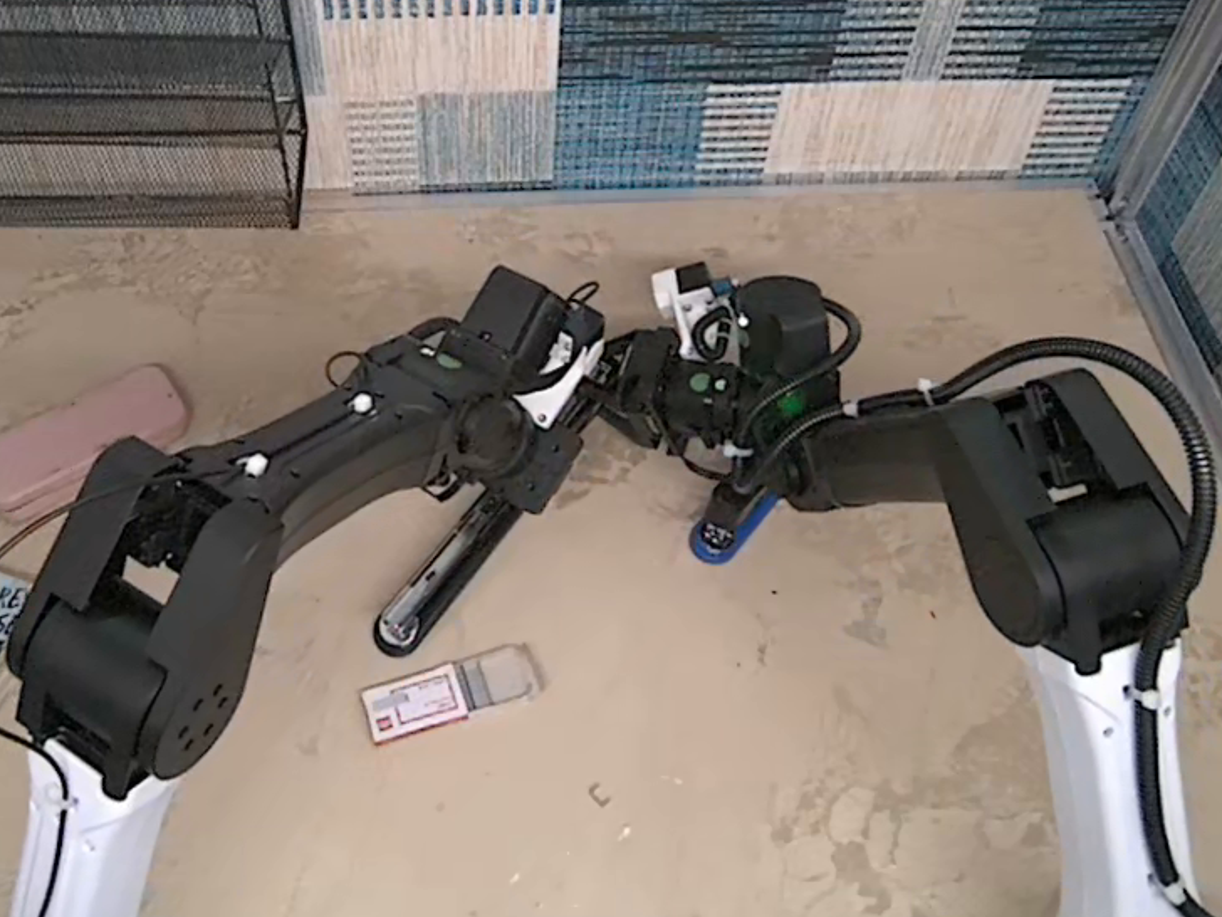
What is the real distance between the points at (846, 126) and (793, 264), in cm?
15.1
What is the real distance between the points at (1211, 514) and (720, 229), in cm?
68.2
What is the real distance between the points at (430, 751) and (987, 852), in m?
0.381
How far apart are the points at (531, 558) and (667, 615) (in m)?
0.112
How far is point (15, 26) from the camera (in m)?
1.116
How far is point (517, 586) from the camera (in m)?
0.982
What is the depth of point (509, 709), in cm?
91.3
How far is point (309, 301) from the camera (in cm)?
116.5
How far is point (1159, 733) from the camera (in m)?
0.633
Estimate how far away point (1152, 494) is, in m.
0.637
